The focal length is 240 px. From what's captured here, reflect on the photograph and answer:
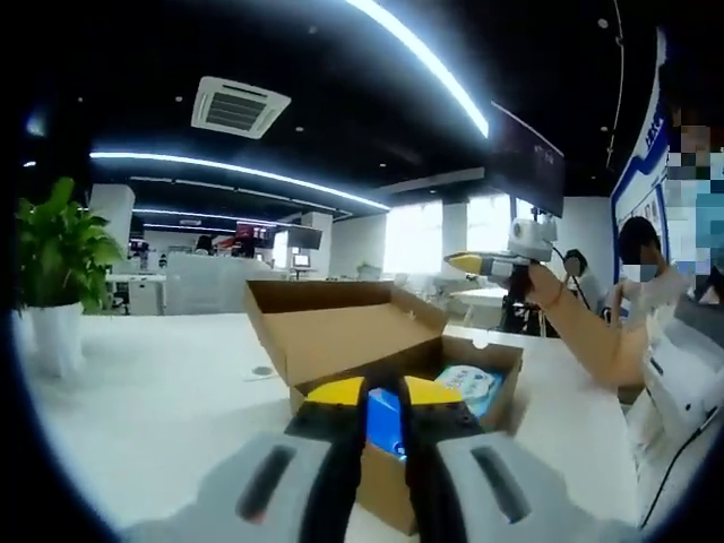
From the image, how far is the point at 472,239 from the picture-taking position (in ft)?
15.057

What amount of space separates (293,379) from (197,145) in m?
3.709

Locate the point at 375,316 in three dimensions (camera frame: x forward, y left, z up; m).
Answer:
(0.418, 0.007, -0.073)

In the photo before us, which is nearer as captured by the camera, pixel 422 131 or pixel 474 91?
pixel 474 91

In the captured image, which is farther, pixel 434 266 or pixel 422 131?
pixel 434 266

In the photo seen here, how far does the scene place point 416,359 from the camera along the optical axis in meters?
0.351

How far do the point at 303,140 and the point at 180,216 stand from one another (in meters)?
4.027

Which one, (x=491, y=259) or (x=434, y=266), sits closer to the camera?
(x=491, y=259)

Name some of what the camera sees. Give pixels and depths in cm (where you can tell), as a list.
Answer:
- potted plant (57,253)
- person (651,301)
- soft blue-and-white pack (468,385): 26.6 cm
- brown cardboard shoe box (501,360): 32.5 cm

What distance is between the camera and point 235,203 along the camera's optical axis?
490.4 cm

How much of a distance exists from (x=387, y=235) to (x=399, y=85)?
12.814ft

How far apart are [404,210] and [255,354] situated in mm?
5271

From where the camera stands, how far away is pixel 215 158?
2.733m

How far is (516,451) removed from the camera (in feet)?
0.149

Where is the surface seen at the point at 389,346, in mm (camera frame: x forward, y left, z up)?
(327, -15, -102)

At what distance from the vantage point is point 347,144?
298.6 cm

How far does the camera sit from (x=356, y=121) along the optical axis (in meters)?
2.441

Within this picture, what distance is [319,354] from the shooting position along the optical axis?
262mm
